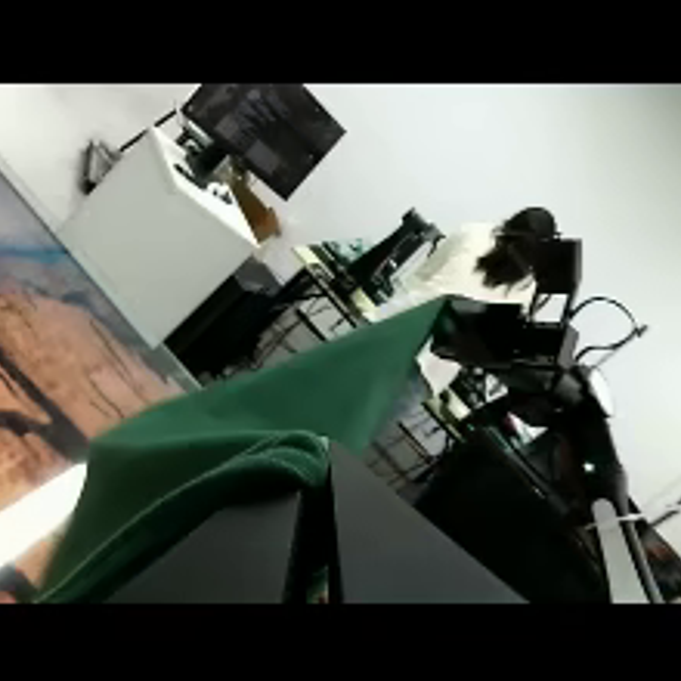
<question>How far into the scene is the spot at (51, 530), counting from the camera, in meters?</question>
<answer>0.796 meters</answer>
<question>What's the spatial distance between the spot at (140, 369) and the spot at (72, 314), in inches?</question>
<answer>5.5 inches</answer>
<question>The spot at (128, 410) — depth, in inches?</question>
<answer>43.2 inches</answer>
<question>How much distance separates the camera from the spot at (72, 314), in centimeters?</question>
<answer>115.6 centimeters</answer>
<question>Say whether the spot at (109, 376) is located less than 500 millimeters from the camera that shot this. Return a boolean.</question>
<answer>false</answer>
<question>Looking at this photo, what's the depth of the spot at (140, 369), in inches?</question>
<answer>47.6 inches</answer>
